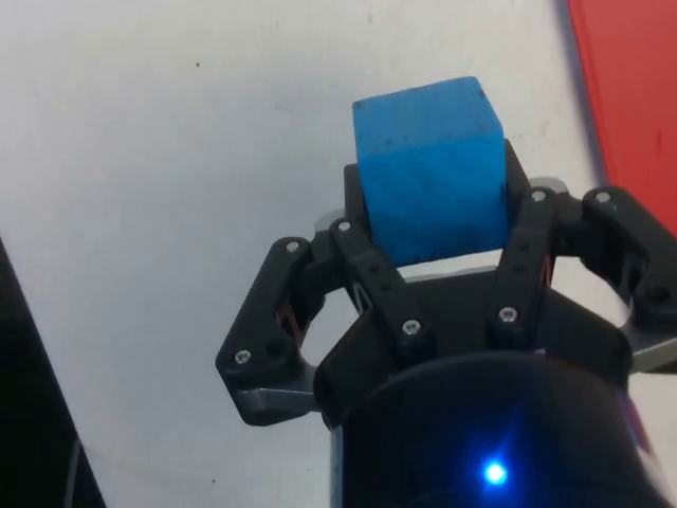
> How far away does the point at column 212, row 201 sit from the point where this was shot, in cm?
47
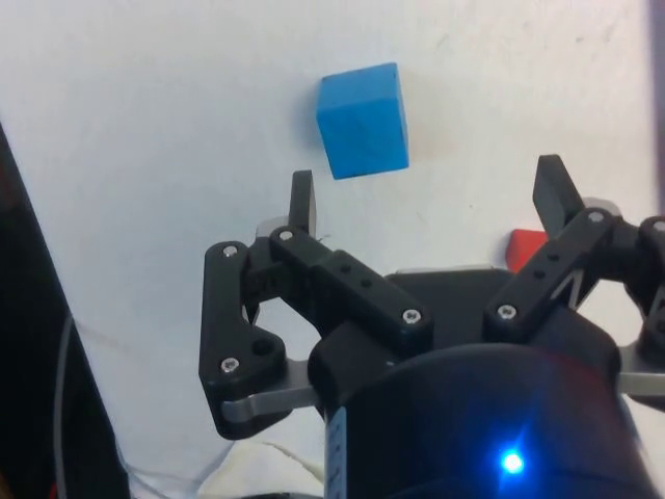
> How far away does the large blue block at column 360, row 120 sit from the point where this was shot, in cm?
37
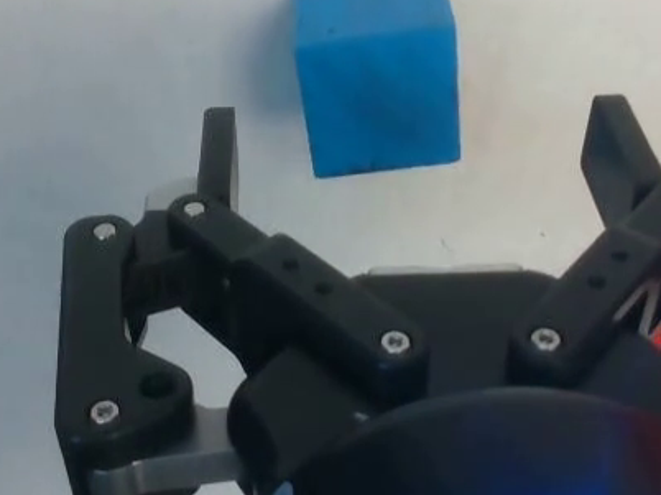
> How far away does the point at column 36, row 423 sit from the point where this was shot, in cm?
48
